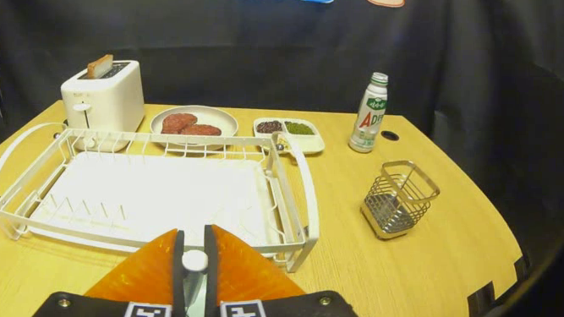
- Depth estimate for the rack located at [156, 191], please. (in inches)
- 16.7 in
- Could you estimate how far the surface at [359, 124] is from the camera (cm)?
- 63.4 cm
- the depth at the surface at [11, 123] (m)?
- 0.634 m
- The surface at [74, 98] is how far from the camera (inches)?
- 15.6 in
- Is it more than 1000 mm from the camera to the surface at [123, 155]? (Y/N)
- N
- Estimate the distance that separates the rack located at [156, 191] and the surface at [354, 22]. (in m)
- 0.868 m
